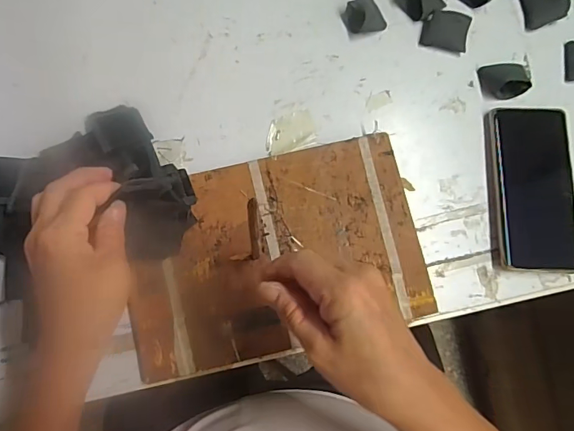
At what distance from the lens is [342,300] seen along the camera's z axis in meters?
0.242

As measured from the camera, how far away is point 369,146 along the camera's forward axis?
435 mm

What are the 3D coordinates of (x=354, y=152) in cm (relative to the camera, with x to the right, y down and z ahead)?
(6.4, -6.0, 43.2)

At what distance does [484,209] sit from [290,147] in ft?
0.656

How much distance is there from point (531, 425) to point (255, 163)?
2.963 feet

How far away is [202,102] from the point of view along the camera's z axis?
0.441 metres

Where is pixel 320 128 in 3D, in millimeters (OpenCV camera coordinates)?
(32, -87, 447)

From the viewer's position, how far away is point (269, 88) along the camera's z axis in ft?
1.472

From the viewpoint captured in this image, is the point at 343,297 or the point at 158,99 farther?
the point at 158,99

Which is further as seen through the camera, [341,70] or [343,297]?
[341,70]

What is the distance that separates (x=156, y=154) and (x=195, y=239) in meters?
0.092

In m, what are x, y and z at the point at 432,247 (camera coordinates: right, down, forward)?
(0.139, 0.031, 0.439)

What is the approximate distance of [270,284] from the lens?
0.278m

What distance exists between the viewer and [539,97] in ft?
1.550

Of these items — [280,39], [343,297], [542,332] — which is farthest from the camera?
[542,332]

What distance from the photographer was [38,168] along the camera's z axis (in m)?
0.408

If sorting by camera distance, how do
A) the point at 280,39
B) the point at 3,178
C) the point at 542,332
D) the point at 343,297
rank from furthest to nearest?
the point at 542,332 > the point at 280,39 > the point at 3,178 > the point at 343,297

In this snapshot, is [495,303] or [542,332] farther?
[542,332]

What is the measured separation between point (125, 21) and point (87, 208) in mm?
264

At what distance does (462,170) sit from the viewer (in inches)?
17.94

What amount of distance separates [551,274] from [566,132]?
14.2cm

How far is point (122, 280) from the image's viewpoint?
10.99 inches

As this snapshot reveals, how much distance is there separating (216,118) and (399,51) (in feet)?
0.666
